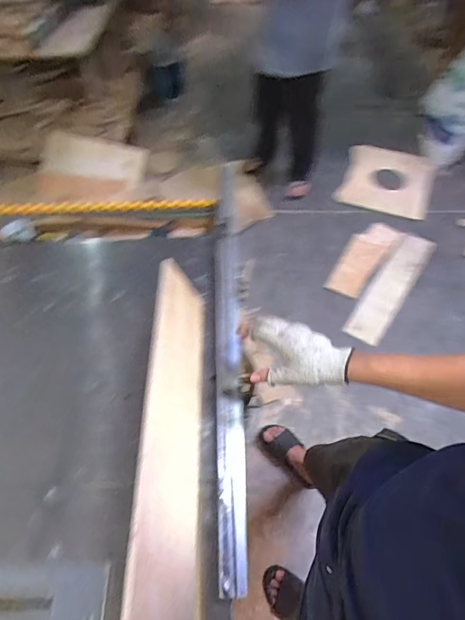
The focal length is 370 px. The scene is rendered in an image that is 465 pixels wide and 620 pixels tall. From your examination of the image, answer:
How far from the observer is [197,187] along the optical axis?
2001mm

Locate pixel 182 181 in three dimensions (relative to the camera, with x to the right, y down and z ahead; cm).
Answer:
(-26.1, -67.0, 195.3)

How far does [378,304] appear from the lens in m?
1.543

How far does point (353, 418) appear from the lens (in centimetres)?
131.8

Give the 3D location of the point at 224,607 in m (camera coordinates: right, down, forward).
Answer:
(-0.012, 0.442, 0.557)

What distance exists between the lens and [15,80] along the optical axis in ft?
5.781

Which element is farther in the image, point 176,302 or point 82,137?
point 82,137

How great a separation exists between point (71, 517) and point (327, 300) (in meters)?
1.266

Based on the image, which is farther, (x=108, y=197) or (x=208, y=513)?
(x=108, y=197)

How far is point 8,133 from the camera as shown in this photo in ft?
6.325

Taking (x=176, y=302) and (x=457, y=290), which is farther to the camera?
(x=457, y=290)

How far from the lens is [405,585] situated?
298 mm

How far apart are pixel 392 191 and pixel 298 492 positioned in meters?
1.417

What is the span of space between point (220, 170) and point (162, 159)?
0.309 metres

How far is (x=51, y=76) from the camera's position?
1777 mm

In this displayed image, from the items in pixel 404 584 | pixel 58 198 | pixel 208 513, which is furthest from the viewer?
pixel 58 198

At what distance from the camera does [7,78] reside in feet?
5.696

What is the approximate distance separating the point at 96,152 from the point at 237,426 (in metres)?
1.840

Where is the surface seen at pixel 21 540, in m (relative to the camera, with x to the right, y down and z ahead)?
(-0.337, 0.369, 0.599)

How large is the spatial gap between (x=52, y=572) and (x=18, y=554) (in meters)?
0.063

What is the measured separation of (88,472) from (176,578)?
0.257 metres

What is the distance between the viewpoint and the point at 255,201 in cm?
180.0

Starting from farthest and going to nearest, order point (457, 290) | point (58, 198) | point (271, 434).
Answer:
point (58, 198) > point (457, 290) > point (271, 434)
